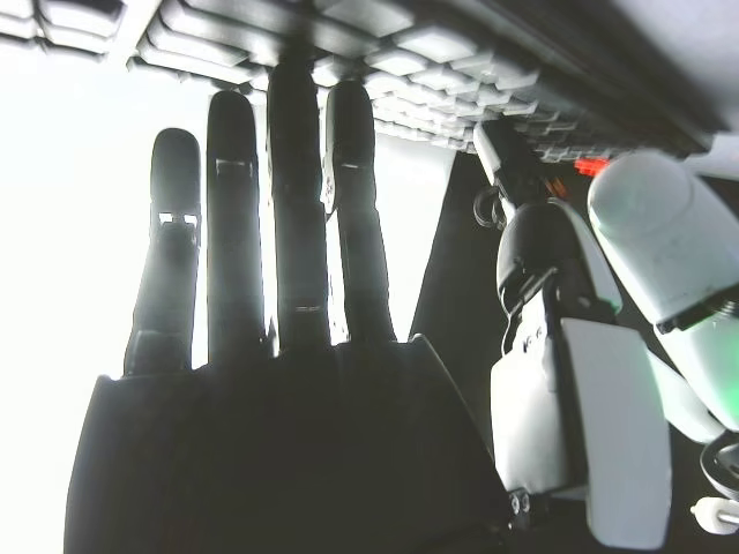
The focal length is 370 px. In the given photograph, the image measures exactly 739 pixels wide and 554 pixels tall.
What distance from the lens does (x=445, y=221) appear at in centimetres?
58.1

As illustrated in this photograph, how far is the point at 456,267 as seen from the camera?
0.604 meters

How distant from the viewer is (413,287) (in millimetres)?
593

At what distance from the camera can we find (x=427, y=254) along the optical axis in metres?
0.584

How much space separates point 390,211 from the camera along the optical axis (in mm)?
529

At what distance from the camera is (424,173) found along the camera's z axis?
0.539m

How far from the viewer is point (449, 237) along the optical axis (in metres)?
0.590

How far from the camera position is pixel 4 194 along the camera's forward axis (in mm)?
328

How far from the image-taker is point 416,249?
0.571m
